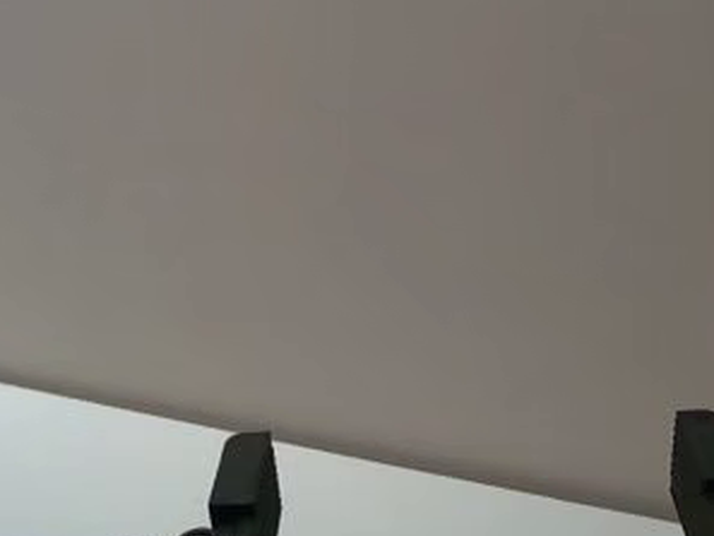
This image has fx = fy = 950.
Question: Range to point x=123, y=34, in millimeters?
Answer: Roughly 459 millimeters.

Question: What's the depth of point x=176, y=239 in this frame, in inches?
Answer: Maybe 19.5 inches.

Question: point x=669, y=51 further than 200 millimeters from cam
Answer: Yes.

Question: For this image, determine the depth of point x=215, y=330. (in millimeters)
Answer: That's 509 millimeters.

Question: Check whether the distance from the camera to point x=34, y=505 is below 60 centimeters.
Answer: Yes.

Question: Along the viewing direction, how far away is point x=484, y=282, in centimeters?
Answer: Estimated at 43.2 centimeters.

